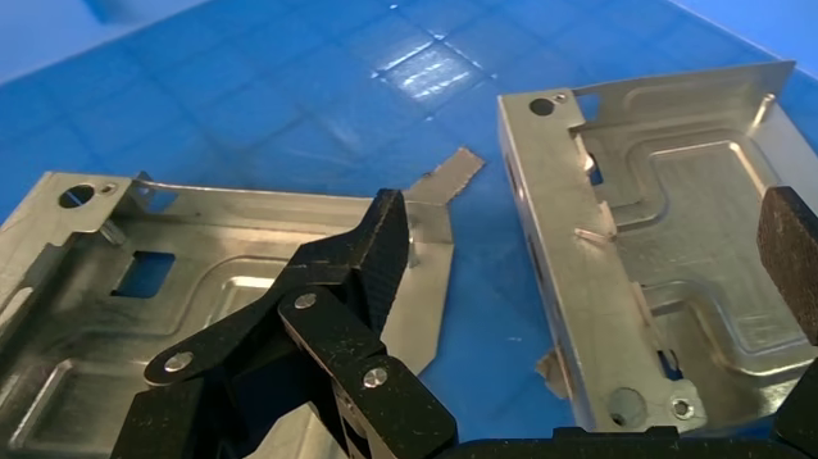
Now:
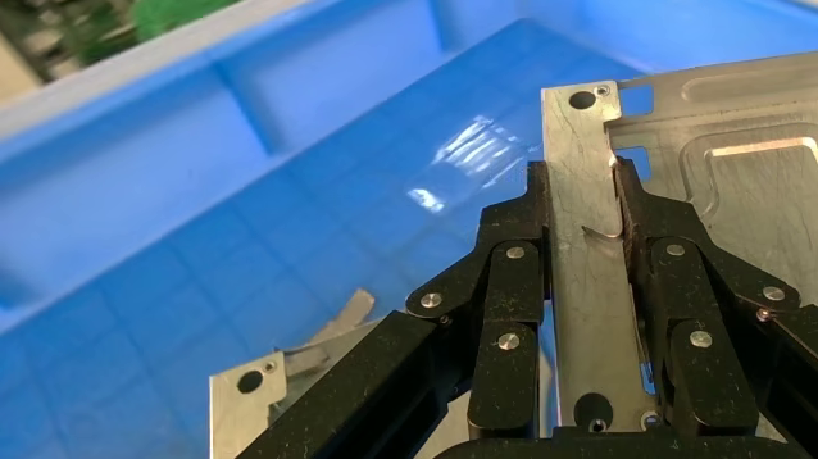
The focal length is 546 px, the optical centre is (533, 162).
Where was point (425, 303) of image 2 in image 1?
on the gripper
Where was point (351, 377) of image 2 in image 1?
on the gripper
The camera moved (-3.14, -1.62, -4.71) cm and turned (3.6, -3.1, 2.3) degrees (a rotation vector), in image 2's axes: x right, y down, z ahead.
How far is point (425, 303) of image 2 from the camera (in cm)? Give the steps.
In image 1: it moves with the camera, so can't triangulate
Depth ≈ 10.8 cm
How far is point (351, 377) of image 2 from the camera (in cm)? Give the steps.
In image 1: it moves with the camera, so can't triangulate
Depth ≈ 9.1 cm
